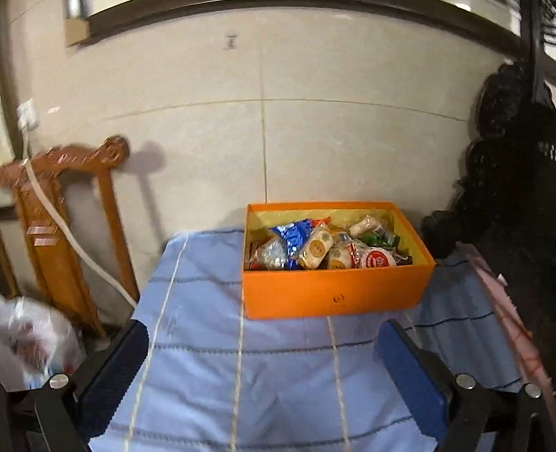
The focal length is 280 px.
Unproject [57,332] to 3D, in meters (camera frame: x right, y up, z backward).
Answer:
(-0.561, -0.264, -0.509)

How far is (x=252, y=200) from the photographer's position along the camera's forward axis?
2.085 ft

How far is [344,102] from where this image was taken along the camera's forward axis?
50.9 cm

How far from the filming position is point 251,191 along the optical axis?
621mm

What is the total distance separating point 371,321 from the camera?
18.93 inches

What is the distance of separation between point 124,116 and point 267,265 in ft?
1.487

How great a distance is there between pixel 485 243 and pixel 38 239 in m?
1.129

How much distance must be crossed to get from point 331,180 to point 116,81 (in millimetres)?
529

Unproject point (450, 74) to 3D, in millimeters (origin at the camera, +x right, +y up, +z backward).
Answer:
(373, 330, -449)

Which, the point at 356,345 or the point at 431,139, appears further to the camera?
the point at 431,139

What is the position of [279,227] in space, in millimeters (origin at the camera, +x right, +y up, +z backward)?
(4, -3, -564)

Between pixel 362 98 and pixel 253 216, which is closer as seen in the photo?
pixel 362 98

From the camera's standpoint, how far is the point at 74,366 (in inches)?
19.43

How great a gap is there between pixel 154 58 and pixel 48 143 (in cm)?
38.6

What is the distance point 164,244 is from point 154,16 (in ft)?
1.854

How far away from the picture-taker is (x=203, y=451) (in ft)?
0.933

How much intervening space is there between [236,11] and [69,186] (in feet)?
2.002

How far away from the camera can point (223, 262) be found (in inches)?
25.10

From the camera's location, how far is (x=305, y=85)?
49.3 cm

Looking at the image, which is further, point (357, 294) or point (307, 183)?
point (307, 183)

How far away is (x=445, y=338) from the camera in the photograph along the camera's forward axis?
1.423ft
